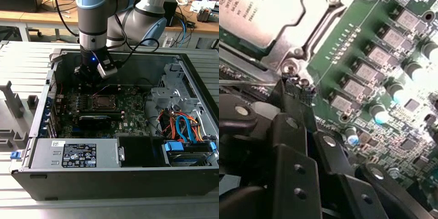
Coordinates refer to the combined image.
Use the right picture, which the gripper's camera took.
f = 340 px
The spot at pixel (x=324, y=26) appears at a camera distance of 16.5 cm.
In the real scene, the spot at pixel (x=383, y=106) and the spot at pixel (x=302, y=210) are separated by 12.3 cm, point to point.
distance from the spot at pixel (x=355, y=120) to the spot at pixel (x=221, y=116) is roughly 10.7 cm
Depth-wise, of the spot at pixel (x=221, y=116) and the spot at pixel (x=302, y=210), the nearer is the spot at pixel (x=302, y=210).
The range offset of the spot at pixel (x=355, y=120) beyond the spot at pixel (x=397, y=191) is 7.6 cm.
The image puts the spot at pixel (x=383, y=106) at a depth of 19.3 cm.
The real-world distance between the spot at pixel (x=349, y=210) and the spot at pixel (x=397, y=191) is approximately 3.5 cm.
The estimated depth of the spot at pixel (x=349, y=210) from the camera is 9.2 cm.
